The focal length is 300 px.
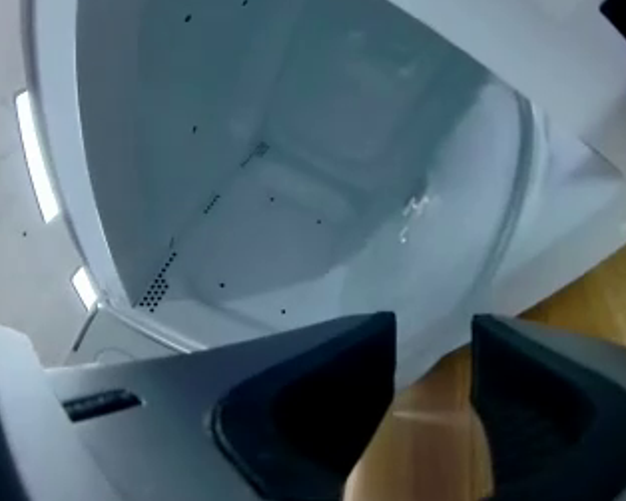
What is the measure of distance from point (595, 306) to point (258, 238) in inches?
12.52

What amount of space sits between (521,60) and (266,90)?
1.059 feet

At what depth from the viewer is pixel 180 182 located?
0.927ft

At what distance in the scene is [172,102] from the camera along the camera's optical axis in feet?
0.715

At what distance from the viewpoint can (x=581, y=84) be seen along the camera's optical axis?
4.2 cm

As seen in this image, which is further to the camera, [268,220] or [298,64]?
[268,220]

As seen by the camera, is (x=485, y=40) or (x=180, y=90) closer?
(x=485, y=40)

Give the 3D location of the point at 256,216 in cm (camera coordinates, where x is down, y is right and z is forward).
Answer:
(-3.7, -6.6, 36.6)

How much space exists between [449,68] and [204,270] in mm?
312

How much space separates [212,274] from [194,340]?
0.064 meters

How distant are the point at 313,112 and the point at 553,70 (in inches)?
12.72

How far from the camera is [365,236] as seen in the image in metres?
0.353

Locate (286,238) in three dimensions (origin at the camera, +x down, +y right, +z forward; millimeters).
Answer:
(-13, -31, 369)

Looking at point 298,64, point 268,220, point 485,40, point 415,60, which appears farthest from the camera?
point 268,220

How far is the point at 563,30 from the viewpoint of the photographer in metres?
0.036

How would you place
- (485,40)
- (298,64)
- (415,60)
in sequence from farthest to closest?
(298,64)
(415,60)
(485,40)

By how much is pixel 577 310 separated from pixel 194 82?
0.958 feet

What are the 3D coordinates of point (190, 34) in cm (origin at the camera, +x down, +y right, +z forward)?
(-13.3, -9.3, 17.7)

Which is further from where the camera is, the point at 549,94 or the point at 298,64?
the point at 298,64

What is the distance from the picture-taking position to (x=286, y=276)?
0.346 meters

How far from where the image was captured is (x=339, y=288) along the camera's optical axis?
1.104 feet

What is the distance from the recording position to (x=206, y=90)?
24.0 centimetres

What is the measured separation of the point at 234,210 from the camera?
353 mm
